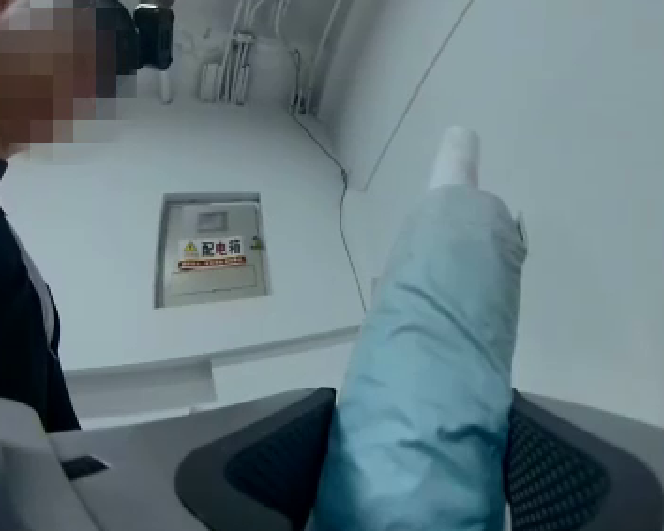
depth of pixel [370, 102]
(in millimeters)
1286 millimeters
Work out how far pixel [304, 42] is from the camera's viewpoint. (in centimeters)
152.7 centimeters
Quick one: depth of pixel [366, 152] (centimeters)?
134.4 centimeters
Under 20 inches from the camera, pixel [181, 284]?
no
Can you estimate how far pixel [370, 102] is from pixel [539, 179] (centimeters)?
101.6 centimeters
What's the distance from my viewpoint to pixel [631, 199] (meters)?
0.334 meters
